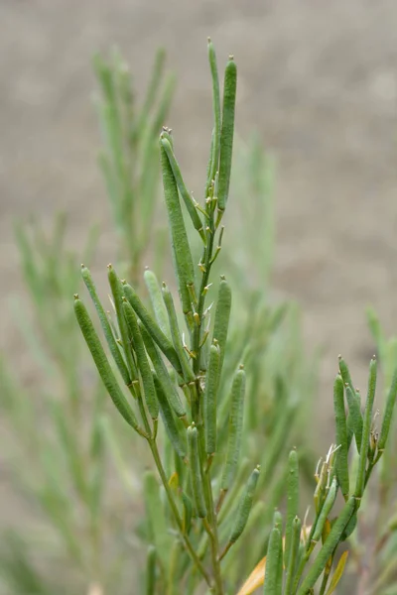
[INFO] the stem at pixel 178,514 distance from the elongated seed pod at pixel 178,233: 8 centimeters
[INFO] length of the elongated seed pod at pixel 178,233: 4 centimeters
